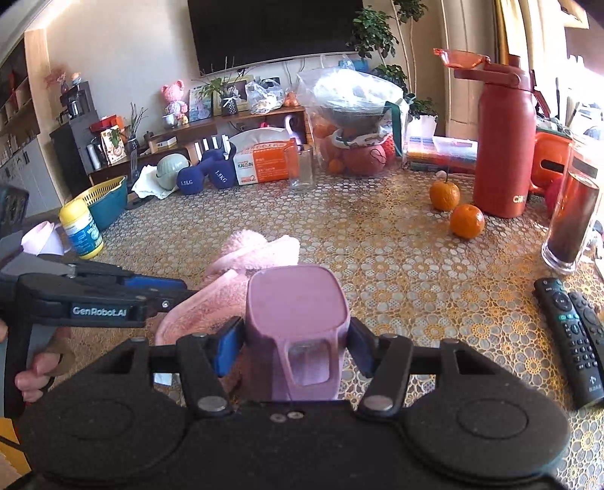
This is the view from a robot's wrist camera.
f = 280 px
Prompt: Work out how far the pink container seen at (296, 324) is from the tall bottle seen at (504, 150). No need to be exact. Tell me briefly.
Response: Around 16 inches, point to point.

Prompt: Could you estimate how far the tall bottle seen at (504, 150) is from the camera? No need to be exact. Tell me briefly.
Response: 12 inches.

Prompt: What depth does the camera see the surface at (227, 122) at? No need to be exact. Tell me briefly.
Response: I'd estimate 70 inches.

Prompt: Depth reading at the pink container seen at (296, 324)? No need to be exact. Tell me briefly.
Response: About 4 inches from the camera.

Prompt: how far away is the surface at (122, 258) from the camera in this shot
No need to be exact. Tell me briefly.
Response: It's roughly 16 inches from the lens.

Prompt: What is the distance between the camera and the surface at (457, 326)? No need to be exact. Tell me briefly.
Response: 9 inches.

